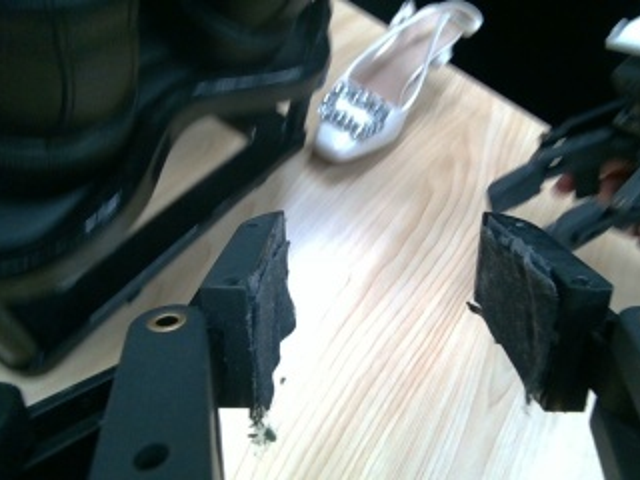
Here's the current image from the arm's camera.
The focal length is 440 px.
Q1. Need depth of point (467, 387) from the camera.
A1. 29.0 centimeters

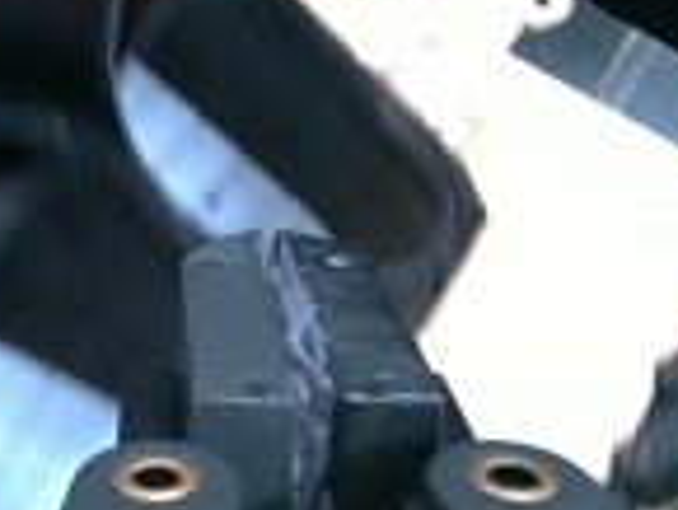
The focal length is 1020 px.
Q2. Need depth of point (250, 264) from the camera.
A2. 11.5 centimeters

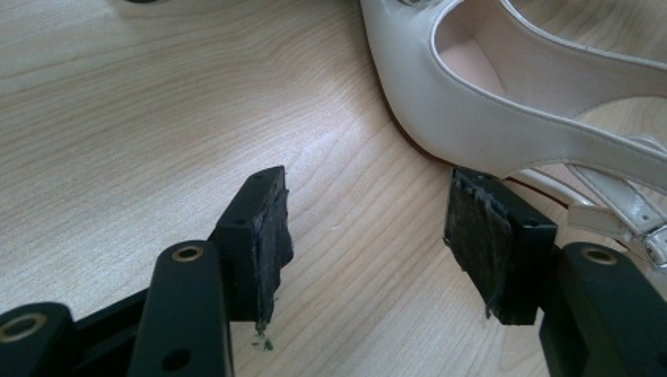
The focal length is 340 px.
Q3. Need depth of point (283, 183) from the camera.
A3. 10.7 centimeters

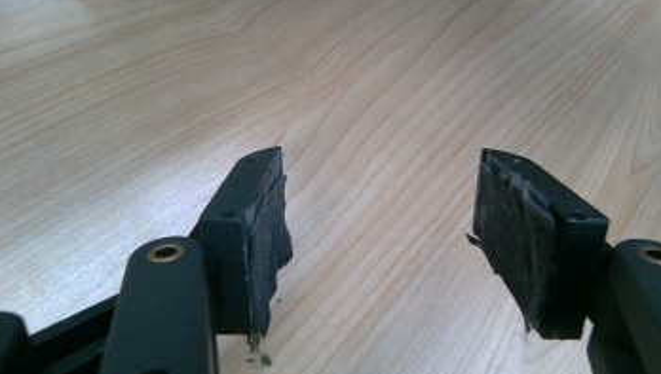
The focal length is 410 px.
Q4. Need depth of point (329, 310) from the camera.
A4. 14.5 centimeters

